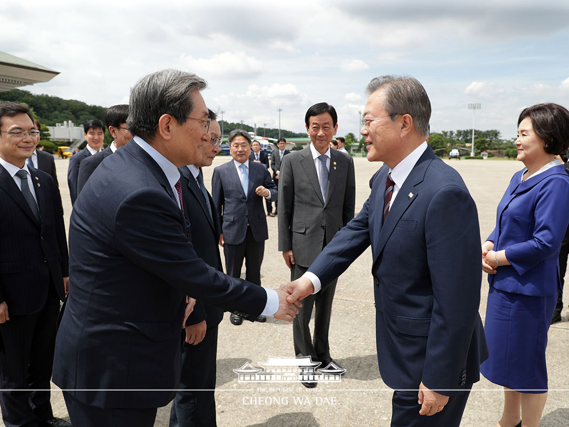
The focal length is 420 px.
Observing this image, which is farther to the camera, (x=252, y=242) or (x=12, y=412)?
(x=252, y=242)

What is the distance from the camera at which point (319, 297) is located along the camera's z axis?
158 inches

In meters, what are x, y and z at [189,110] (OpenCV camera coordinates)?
(-0.43, -0.46, 1.88)

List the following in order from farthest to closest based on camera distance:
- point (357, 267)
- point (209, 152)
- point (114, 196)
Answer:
point (357, 267), point (209, 152), point (114, 196)

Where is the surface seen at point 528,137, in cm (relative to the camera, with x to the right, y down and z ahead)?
(164, -51, 277)

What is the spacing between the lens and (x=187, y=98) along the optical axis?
6.13ft

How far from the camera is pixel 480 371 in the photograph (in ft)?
10.0

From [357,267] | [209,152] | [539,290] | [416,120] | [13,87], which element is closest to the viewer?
[416,120]

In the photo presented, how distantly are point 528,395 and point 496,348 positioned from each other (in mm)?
348

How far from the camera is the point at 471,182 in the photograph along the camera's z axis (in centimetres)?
2109

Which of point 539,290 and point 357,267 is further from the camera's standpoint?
point 357,267

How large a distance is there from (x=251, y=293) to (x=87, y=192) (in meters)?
0.87

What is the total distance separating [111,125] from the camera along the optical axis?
461cm

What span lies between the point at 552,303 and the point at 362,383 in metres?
1.68

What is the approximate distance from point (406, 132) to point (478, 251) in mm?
645

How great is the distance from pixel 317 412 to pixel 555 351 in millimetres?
2680

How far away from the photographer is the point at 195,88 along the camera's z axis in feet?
6.32

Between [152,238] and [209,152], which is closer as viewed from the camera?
[152,238]

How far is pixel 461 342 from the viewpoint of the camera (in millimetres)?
1785

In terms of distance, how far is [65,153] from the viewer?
4419cm

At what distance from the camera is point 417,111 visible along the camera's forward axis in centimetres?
200

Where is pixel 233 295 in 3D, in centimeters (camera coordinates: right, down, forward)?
(-24, 38, 196)

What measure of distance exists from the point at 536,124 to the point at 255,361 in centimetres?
312
